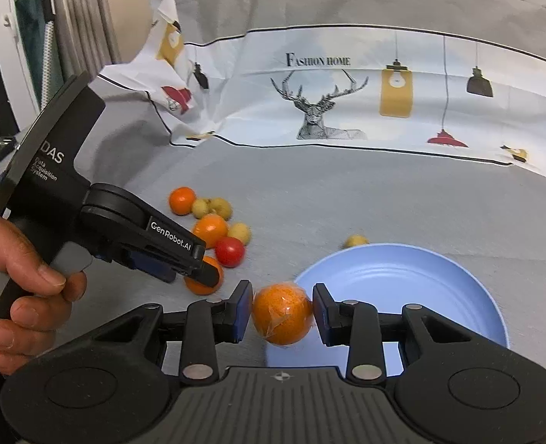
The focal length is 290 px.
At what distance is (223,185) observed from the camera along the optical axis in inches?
16.18

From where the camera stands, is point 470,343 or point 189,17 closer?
point 470,343

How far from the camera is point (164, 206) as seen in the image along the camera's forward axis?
1.276ft

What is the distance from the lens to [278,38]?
48.7cm

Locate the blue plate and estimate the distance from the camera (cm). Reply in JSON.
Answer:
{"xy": [420, 290], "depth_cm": 23.8}

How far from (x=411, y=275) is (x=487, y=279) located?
9.3 cm

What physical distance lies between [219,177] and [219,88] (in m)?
0.27

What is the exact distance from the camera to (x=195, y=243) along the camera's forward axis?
0.640ft

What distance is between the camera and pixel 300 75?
1.721 ft

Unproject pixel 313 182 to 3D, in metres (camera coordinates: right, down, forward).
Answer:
(0.056, -0.054, 0.393)

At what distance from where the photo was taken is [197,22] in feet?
1.69

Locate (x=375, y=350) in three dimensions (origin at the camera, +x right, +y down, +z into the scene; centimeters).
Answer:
(2.6, 3.3, 6.6)

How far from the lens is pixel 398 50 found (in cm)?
43.9

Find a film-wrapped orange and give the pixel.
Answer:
(283, 315)

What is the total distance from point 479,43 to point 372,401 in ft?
2.04

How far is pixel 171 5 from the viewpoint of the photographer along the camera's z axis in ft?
1.27

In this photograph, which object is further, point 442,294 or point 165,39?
point 165,39

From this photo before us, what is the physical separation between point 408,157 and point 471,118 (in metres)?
0.19

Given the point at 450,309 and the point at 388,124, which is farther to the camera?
the point at 388,124
